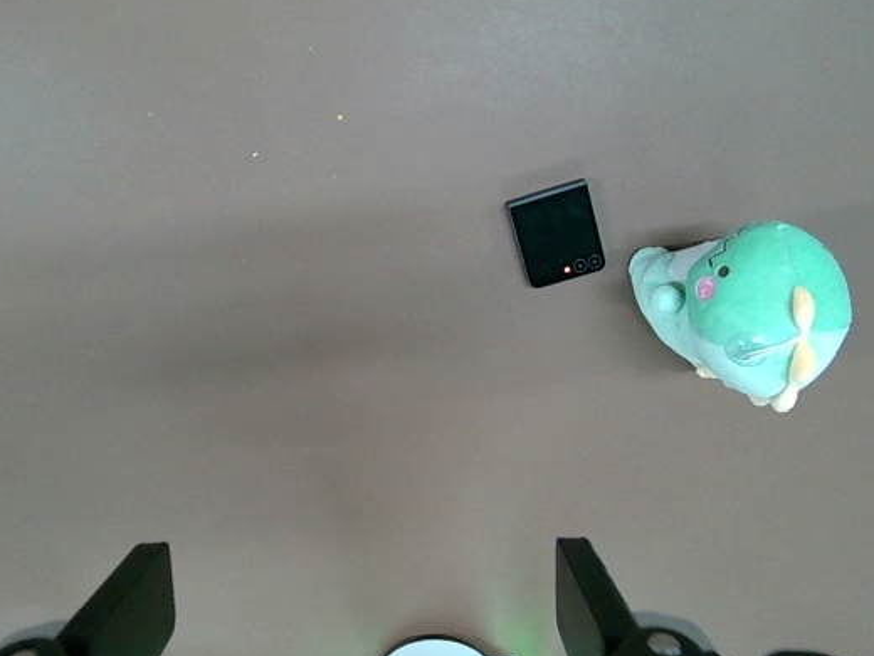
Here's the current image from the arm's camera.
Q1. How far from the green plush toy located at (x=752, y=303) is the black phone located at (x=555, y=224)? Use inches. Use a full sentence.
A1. distance from the black phone located at (x=555, y=224) to the green plush toy located at (x=752, y=303) is roughly 7.5 inches

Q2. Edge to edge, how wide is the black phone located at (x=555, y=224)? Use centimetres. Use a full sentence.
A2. The true width of the black phone located at (x=555, y=224) is 6.8 centimetres.

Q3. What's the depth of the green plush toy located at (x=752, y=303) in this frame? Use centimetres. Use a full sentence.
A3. The green plush toy located at (x=752, y=303) lies at roughly 42.4 centimetres from the camera.

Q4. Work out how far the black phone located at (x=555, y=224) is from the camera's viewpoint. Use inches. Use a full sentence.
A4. Along the camera's viewing axis, the black phone located at (x=555, y=224) is 22.5 inches out.

